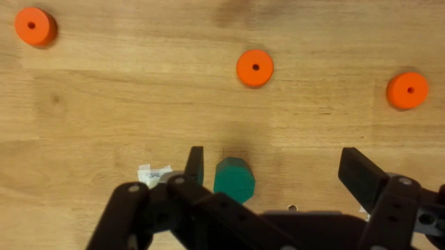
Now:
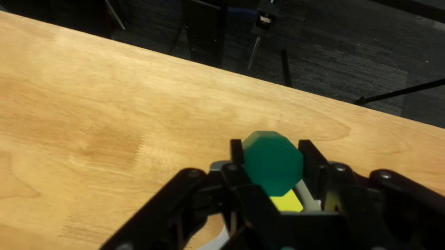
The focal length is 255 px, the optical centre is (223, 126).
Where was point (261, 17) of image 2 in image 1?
out of view
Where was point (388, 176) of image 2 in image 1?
on the gripper
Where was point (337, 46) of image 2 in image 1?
out of view
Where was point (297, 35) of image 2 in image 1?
out of view
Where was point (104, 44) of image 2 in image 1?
out of view
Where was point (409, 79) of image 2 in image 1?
out of view
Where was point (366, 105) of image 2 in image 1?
out of view
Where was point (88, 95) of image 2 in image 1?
out of view
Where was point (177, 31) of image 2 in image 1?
out of view
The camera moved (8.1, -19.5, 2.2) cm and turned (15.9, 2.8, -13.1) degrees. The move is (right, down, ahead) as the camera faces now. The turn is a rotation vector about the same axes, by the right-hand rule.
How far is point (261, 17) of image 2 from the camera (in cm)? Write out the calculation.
Match in image 1: out of view, so can't triangulate
Depth by eye ≈ 28.0 cm
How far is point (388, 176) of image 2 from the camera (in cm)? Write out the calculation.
Match in image 1: it moves with the camera, so can't triangulate
Depth by eye ≈ 11.6 cm
